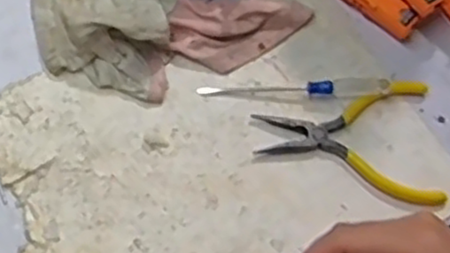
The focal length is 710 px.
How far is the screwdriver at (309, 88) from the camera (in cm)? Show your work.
Edges: (197, 88), (389, 86)
True size parallel to the image plane ≈ 13.3 cm
Apparent size = √((389 − 197)² + (88 − 86)²) = 192 px
Depth = focal length × true size ÷ apparent size = 710 × 13.3 ÷ 192 = 49.2 cm
